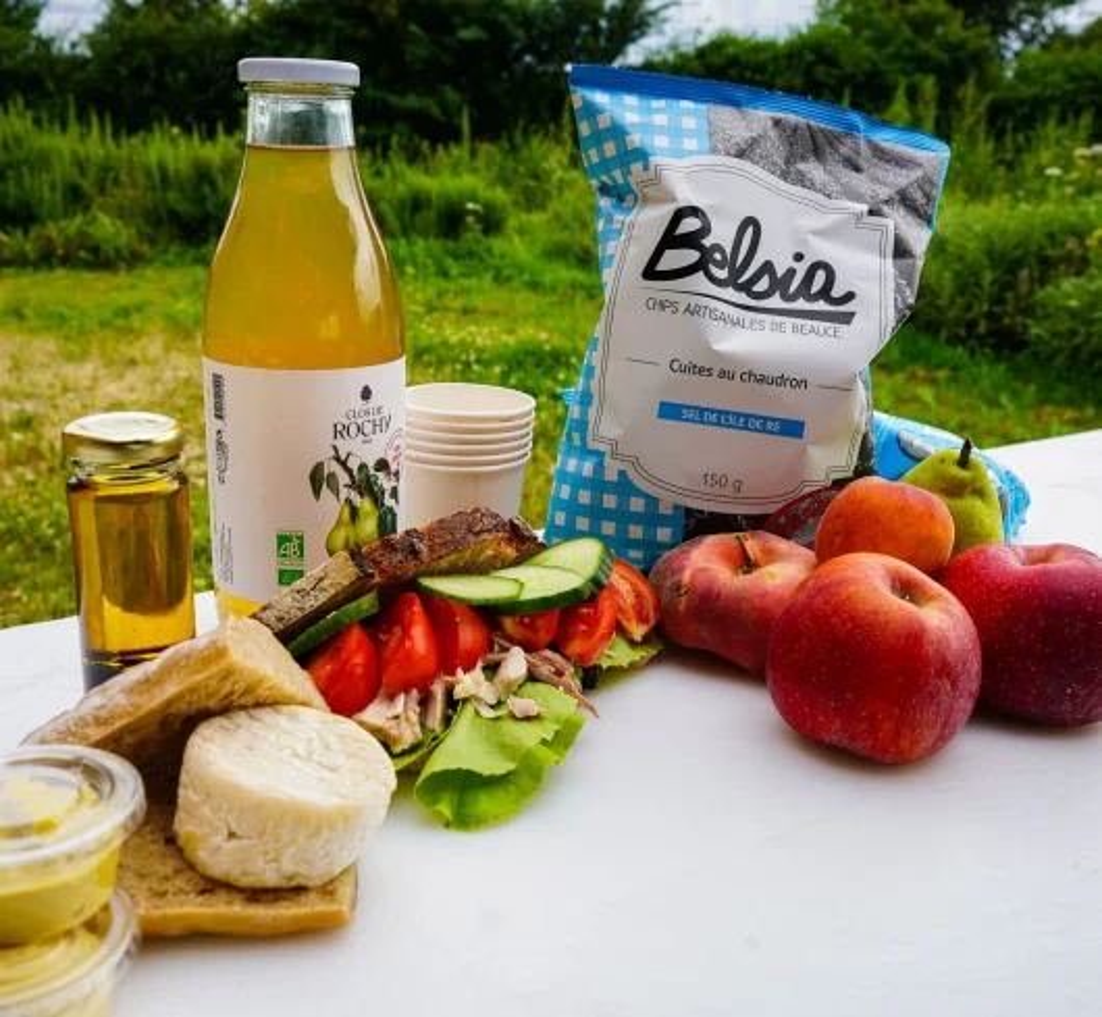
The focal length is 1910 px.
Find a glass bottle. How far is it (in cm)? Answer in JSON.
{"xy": [300, 346], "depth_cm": 86.4}
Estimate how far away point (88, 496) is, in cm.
77.6
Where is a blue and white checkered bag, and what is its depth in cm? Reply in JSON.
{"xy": [730, 304], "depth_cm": 96.4}
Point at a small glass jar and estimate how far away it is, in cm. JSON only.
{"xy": [129, 539], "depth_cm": 78.9}
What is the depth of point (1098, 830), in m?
0.762
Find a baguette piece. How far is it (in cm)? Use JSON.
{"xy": [184, 697], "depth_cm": 68.9}
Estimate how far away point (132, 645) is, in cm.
80.5
